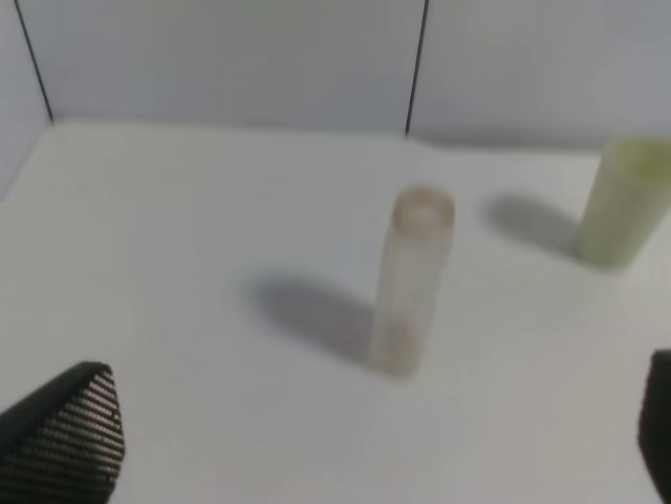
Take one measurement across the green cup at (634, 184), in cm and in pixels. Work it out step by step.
Real size ≈ 12.3 cm
Opposite edges: (609, 267), (649, 137)
Apparent size = sqrt((649 - 609)^2 + (267 - 137)^2) = 136 px
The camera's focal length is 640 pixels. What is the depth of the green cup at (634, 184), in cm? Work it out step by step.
Depth = focal length * real size / apparent size = 640 * 12.3 / 136 = 57.9 cm
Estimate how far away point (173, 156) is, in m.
0.70
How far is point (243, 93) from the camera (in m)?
0.72
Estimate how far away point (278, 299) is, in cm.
54.1
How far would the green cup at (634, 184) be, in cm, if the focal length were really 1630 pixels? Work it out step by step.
Depth = focal length * real size / apparent size = 1630 * 12.3 / 136 = 147.4 cm
